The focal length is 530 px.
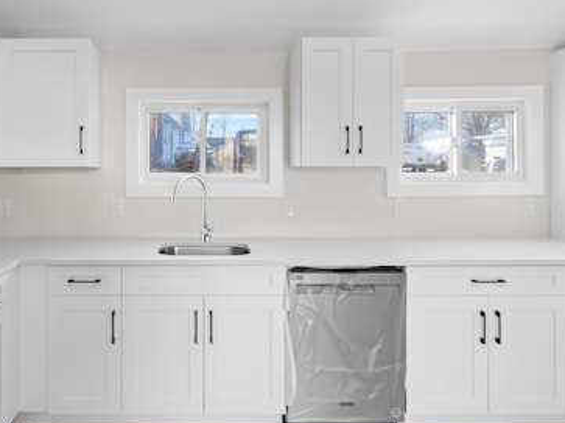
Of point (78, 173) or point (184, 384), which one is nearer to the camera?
point (184, 384)

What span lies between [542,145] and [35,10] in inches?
126

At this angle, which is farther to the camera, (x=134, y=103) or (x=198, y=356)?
(x=134, y=103)

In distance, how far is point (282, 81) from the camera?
339 centimetres

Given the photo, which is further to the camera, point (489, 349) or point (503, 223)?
point (503, 223)

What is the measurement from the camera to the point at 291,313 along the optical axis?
2.73 meters

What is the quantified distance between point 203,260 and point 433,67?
6.53 ft

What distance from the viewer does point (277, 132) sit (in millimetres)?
3398

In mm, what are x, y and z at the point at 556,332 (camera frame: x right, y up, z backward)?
(1317, -581, -2904)

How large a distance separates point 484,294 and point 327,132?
1.14m

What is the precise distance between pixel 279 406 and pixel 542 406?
4.23ft

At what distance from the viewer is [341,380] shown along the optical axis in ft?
9.13

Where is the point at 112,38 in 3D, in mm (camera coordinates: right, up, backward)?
(-1033, 1060, -3086)

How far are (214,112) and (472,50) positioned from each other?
168cm

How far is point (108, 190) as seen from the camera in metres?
3.29

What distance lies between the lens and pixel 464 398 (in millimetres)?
2871

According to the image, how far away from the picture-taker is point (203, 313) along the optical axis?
2.66 metres

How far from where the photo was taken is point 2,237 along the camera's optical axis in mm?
3210

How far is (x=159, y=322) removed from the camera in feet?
8.62

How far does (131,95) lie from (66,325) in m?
1.48

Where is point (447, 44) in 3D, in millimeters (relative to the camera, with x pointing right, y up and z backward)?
(1010, 1050, -3464)
